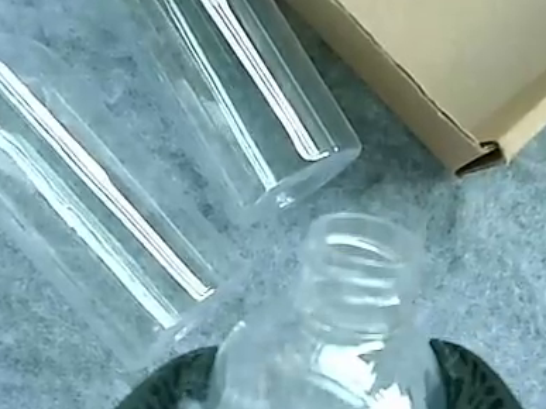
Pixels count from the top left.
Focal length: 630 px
What is the depth value of the cardboard box at [495, 75]? I need it in cm. Round it. Answer in a sentence.
It's about 20 centimetres away.
how far away is point [419, 28] from the camera in this shot
I need it in cm. Round it. Answer in a sentence.
The camera is 20 centimetres from point [419, 28].
How far away from the viewer does point [457, 113] sit? I need it in cm. Round it. Tell me briefly.
Depth: 20 centimetres.
Taking 10 centimetres as the threshold, is point [198, 272] beyond it from the camera?
Yes.
distance camera point [30, 329]
I need it in cm. Round it. Answer in a sentence.
Point [30, 329] sits about 20 centimetres away.
From this vantage point, how far off is point [175, 327]? I need it in cm. Round it. Tell me briefly.
20 centimetres from the camera.
what is distance between the cardboard box at [495, 75] and point [175, 327]
I need it in cm. Round it. Tell me briefly.
Somewhere around 13 centimetres.
